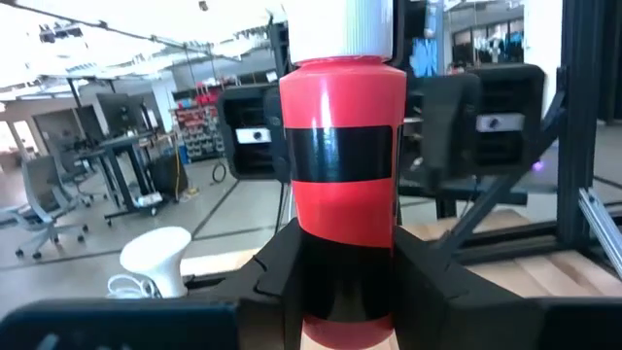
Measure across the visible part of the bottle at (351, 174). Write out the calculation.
True size ≈ 2.7 cm
Edge pixels: (292, 174), (396, 174)
Size in pixels = 396 − 292 = 104 px
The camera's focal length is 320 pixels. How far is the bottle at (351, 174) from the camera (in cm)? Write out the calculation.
Depth = focal length × true size / size in pixels = 320 × 2.7 / 104 = 8.3 cm
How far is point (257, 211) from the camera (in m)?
3.293
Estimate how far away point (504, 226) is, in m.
0.604
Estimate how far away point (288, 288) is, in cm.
6.7
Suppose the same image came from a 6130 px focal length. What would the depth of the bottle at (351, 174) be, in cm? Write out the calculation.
Depth = focal length × true size / size in pixels = 6130 × 2.7 / 104 = 159.1 cm
